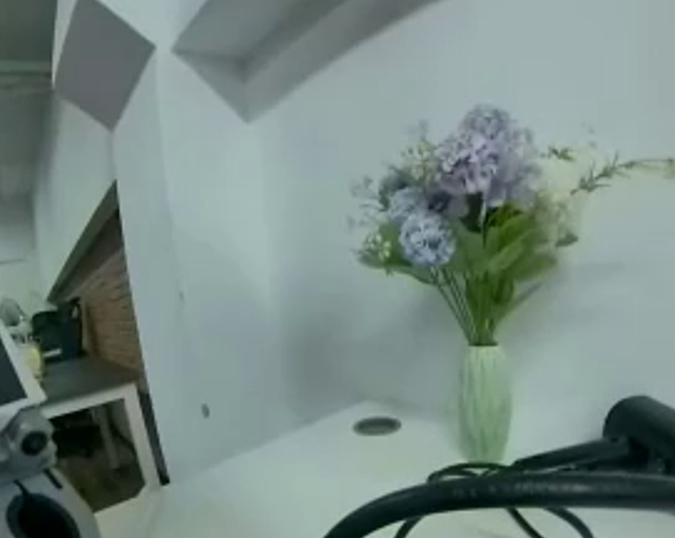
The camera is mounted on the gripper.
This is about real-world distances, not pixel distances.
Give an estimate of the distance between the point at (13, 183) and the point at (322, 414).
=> around 4.29m
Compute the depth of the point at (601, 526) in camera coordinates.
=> around 0.22m
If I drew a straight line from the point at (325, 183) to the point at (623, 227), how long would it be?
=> around 0.46m
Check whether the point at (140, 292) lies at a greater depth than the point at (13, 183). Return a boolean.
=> false
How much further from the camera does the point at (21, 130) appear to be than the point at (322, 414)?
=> around 2.04m
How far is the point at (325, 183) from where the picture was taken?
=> around 0.68m
